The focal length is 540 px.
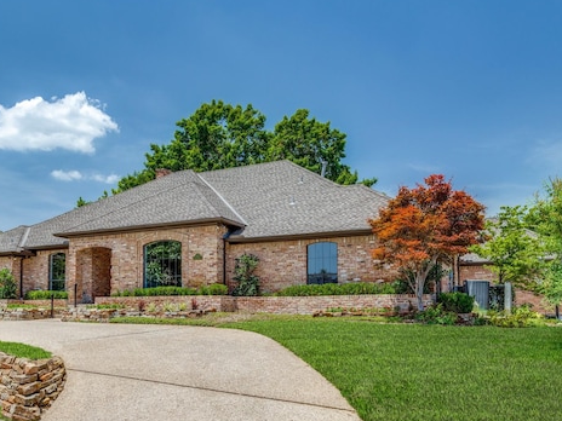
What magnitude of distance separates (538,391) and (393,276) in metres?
12.0

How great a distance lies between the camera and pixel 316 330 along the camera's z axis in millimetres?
13086

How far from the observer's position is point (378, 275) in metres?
19.9

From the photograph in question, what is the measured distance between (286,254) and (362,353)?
11.4 meters

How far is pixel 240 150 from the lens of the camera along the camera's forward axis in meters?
40.1

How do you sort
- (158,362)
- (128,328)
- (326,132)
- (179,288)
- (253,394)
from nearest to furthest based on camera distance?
1. (253,394)
2. (158,362)
3. (128,328)
4. (179,288)
5. (326,132)

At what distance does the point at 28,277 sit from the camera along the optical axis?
27030 mm

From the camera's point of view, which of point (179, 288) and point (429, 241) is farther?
point (179, 288)

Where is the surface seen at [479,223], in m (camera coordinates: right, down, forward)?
(6.04, 0.38, 16.94)

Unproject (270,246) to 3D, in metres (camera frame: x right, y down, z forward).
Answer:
(-0.42, 1.42, 21.69)

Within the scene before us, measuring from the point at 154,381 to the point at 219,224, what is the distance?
13237 mm

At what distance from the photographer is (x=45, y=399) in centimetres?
779

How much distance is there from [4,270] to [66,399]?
20.8 metres

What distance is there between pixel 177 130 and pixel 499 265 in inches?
1077

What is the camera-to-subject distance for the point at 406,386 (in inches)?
308

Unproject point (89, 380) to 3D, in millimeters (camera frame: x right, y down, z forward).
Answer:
(-3065, 2715, 8571)

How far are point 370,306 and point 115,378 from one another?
11786 millimetres

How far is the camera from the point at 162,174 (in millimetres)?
30816

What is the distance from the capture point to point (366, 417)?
665cm

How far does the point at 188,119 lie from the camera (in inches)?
1627

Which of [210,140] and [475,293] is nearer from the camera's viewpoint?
[475,293]

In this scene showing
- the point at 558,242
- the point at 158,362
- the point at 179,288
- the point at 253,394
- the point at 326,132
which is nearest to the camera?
the point at 253,394

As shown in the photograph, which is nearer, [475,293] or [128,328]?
[128,328]
